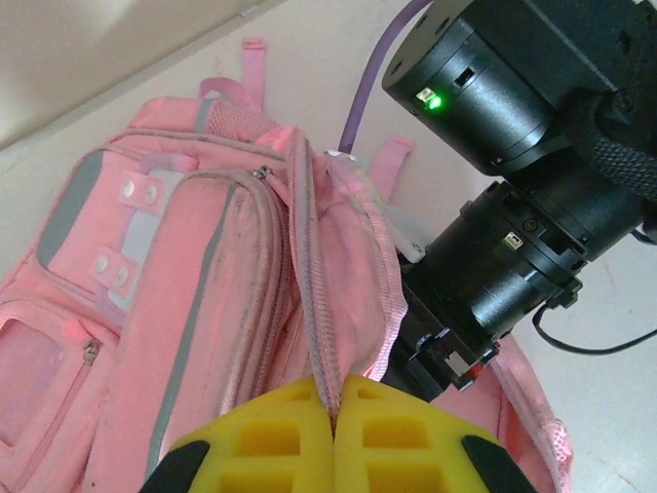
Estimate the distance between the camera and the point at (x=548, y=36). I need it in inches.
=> Looks like 5 inches.
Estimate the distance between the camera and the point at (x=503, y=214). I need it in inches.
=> Looks like 7 inches.
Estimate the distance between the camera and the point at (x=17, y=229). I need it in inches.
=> Looks like 16 inches.
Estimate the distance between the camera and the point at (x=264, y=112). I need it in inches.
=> Looks like 18 inches.
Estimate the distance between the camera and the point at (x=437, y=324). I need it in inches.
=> Looks like 7 inches.
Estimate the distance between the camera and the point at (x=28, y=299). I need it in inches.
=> Looks like 13 inches.
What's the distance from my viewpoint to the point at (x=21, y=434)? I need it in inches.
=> It's 12 inches away.
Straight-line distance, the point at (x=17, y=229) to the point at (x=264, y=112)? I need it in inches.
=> I get 11 inches.
